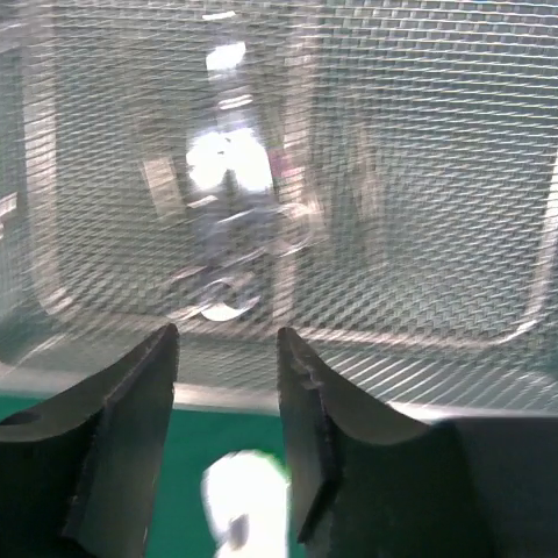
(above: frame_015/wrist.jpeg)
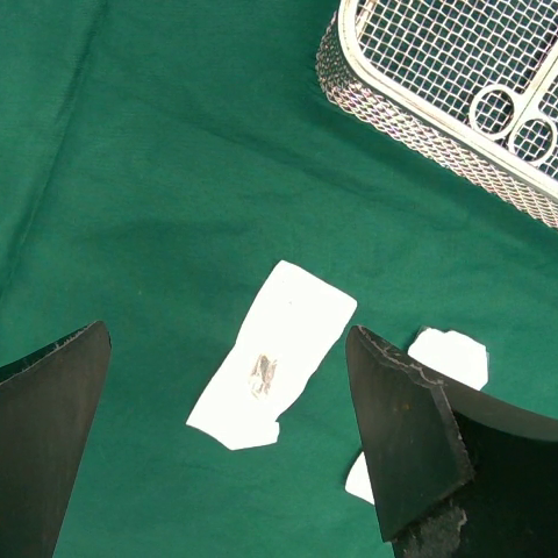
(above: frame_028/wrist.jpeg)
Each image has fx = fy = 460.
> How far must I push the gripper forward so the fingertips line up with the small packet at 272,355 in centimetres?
5.2
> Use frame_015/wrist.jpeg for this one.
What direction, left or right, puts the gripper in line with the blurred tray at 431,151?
right
